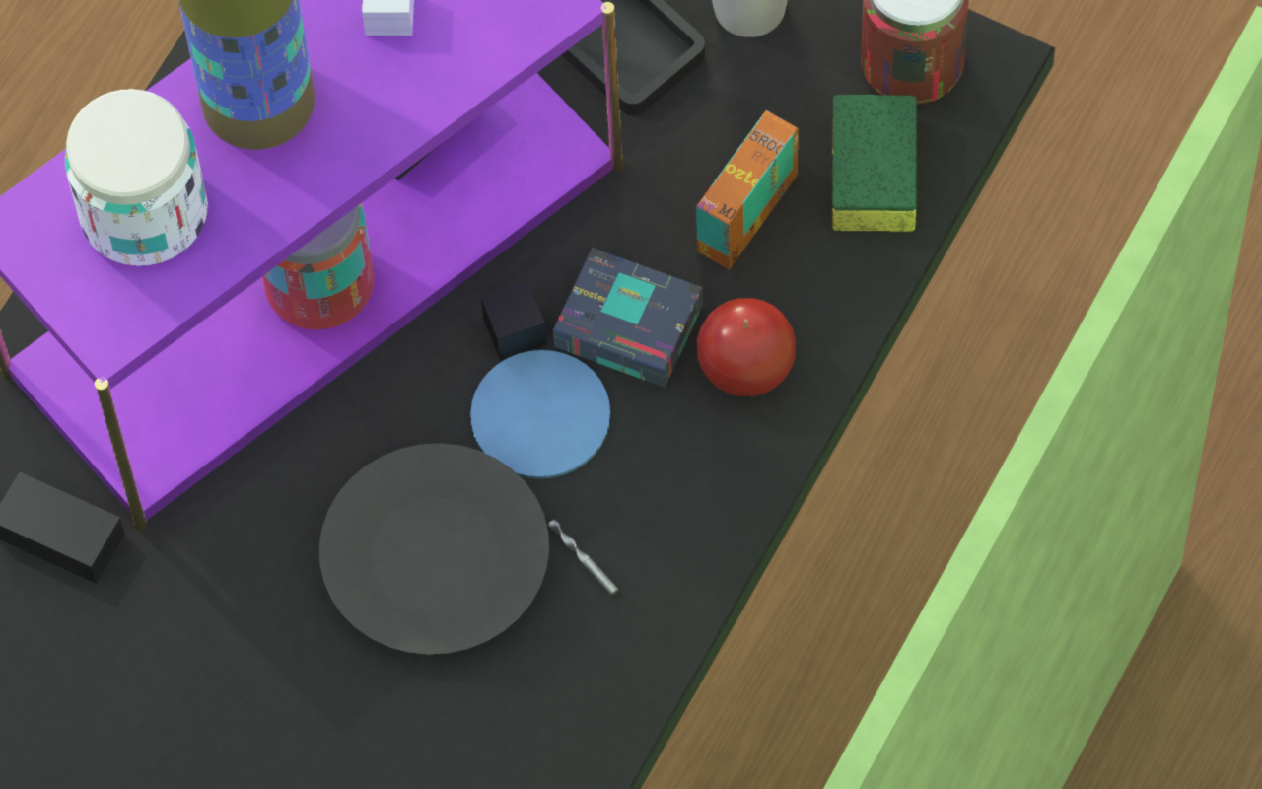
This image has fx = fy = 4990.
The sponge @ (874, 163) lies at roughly 3.51 meters from the camera.
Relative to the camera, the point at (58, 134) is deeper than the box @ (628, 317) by 1.00 meters.
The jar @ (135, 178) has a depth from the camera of 3.20 meters.
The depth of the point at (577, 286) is 3.49 meters.
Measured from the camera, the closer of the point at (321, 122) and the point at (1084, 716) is the point at (321, 122).
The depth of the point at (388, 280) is 3.51 meters.
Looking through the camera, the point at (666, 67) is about 3.59 meters away.
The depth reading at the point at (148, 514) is 3.44 meters.
